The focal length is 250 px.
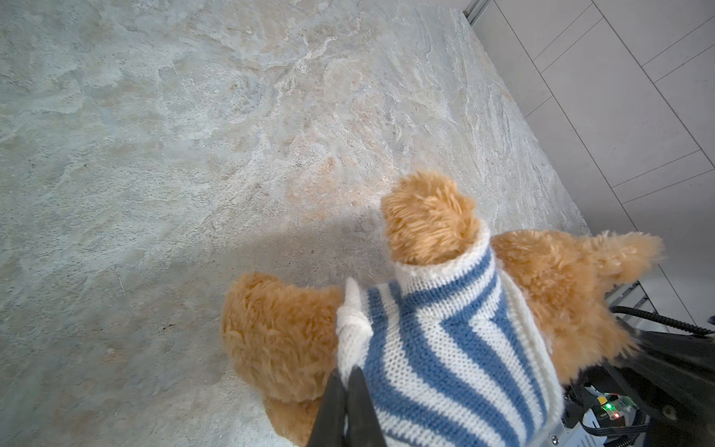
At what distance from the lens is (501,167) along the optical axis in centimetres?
49.2

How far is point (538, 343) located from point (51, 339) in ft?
1.04

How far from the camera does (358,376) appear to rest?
0.282ft

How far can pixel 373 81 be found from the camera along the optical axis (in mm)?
429

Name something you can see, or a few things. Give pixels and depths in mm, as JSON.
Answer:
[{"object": "sweater", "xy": [445, 348], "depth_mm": 101}, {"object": "sleeve", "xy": [445, 266], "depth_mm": 107}]

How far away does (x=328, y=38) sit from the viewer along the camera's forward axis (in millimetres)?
423

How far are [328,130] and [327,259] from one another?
0.18 meters

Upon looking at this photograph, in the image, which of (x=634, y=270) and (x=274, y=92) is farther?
(x=274, y=92)

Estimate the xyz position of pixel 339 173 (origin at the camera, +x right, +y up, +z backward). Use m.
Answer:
(-0.008, 0.081, -0.337)

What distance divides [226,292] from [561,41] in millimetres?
830

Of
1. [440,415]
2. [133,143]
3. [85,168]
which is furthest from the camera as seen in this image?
[133,143]

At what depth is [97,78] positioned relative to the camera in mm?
262

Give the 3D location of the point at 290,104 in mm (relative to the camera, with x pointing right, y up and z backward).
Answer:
(-76, 173, -345)

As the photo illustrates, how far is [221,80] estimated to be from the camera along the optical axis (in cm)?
31.7

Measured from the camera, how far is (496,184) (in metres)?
0.47

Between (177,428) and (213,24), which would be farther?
(213,24)

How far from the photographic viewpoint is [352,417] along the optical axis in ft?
0.22

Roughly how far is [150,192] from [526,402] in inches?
12.65
